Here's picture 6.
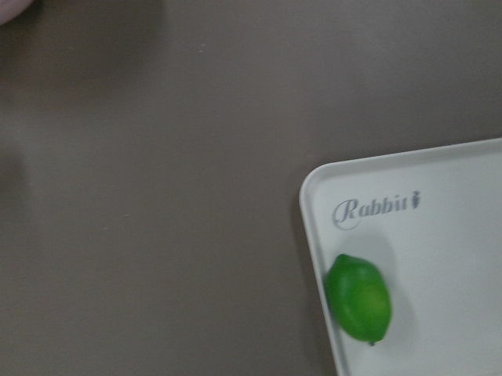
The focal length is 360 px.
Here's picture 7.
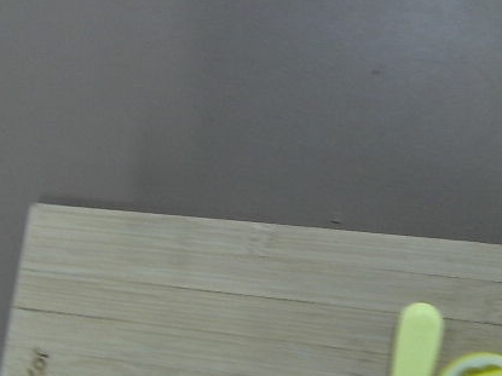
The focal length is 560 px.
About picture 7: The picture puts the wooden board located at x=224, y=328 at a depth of 31.3 centimeters.
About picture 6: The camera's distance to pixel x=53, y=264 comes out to 31.5 centimeters.
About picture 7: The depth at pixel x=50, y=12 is 38.2 centimeters.
